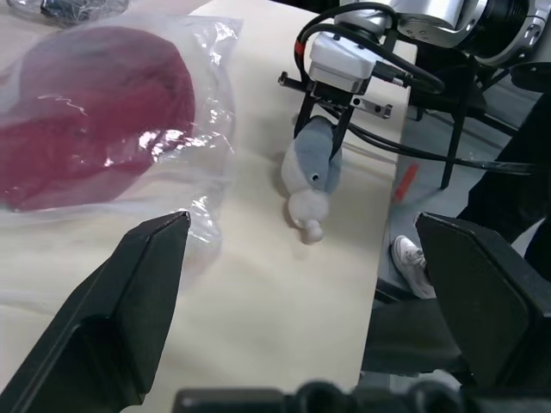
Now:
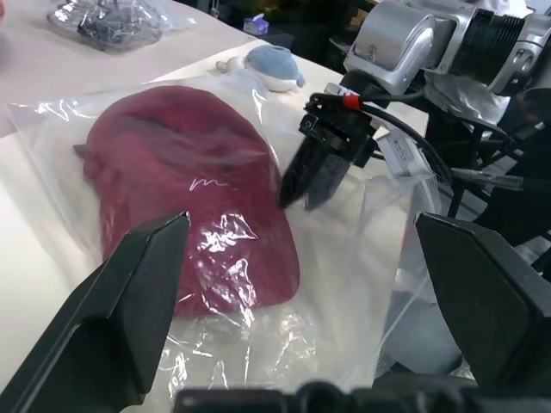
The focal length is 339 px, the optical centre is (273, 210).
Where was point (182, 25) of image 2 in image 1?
out of view
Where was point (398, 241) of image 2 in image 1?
[387, 189]
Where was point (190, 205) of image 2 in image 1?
hidden
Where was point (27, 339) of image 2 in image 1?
hidden
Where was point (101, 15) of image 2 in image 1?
out of view
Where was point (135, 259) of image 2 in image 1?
on the gripper
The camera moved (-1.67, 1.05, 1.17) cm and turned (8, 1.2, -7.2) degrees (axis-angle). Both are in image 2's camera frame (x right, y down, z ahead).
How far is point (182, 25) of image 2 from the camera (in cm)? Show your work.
Same point in image 1: out of view, so can't triangulate
Depth ~ 61.7 cm
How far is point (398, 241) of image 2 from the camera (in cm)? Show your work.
Same point in image 1: (387, 189)
Lens distortion: small
Without the rotation = (387, 189) rotated by (-8, -1.2, 7.2) degrees = (378, 250)
Disparity in x = 378 - 398 = -20 px
Pixels from centre = 378 - 273 = 105 px
Depth = (focal length * move right - pixels from centre * move ahead) / disparity = (339 * (-1.67) - 105 * 1.17) / (-20) = (-566.13 - 122.85) / (-20) = -688.98 / (-20) = 34.4 cm
